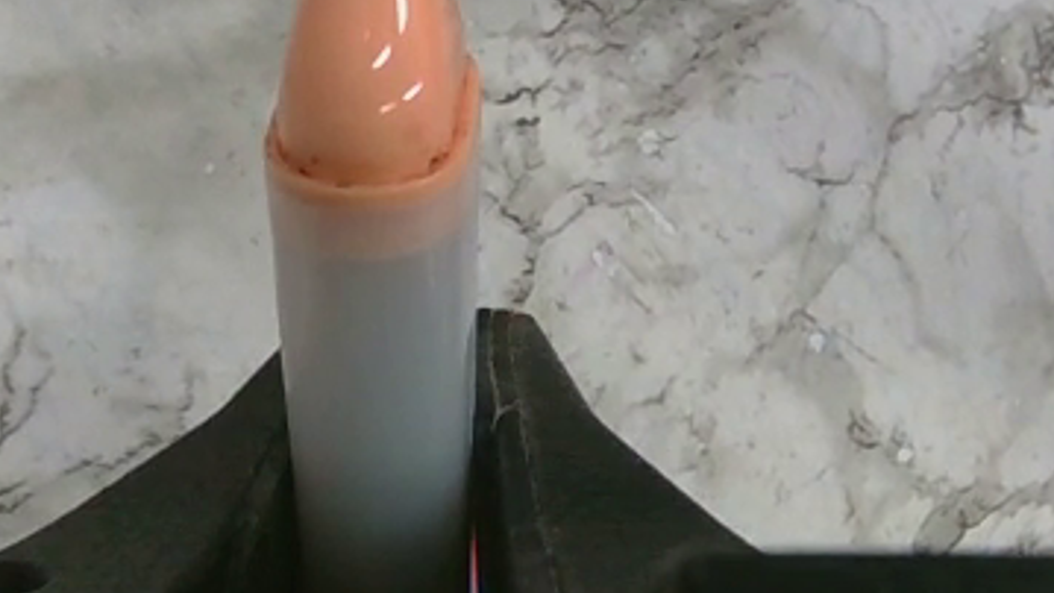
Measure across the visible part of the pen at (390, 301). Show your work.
Actual size ≈ 1.4 cm
Edge pixels: (276, 304), (473, 300)
Size in the image = √((473 − 276)² + (304 − 300)²) = 197 px
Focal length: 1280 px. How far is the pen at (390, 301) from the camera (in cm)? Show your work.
Distance from the camera = focal length × actual size ÷ size in the image = 1280 × 1.4 ÷ 197 = 9.1 cm
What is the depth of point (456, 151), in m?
0.086
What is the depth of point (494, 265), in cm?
27.8
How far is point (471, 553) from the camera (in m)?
0.106
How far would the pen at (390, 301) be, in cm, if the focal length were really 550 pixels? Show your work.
Distance from the camera = focal length × actual size ÷ size in the image = 550 × 1.4 ÷ 197 = 3.9 cm
